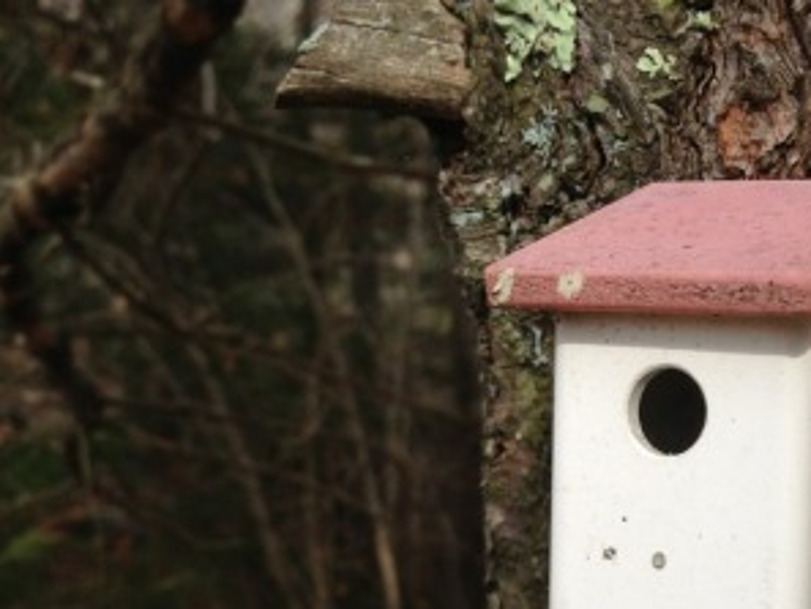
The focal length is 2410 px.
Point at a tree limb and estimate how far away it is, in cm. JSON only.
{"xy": [383, 61], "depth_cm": 103.3}
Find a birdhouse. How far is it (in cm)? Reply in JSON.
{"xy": [727, 479], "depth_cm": 90.0}
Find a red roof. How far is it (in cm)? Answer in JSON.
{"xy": [722, 249], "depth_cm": 89.0}
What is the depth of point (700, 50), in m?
0.969
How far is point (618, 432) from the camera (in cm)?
92.8
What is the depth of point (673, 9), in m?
0.978
